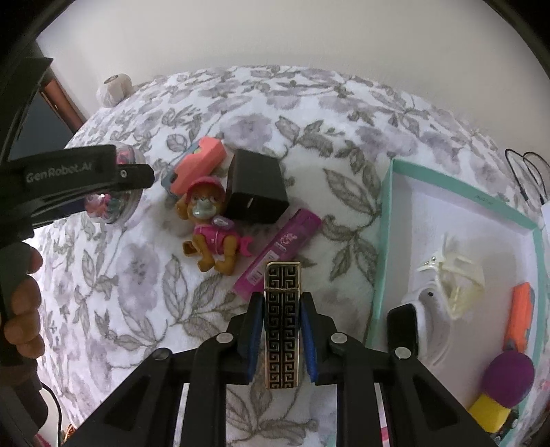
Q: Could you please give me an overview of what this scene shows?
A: A robot gripper reaches over a table covered with a patterned cloth, holding or lining up with a dark, patterned upright object. Beyond it are a small monkey-like toy, a dark cube and a magenta tube. An open box on the right holds several assorted items, and a pale wall is in the background.
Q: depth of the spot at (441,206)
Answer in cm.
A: 15.4 centimeters
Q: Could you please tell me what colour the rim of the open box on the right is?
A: Teal green
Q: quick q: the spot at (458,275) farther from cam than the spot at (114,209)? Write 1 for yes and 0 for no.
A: 0
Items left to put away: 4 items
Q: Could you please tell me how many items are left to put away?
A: 4 items
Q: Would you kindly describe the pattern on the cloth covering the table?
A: The cloth has a grey floral and leaf print on a pale background.
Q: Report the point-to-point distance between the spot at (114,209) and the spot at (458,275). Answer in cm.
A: 23.4 centimeters
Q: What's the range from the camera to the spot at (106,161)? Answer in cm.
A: 7.2 centimeters
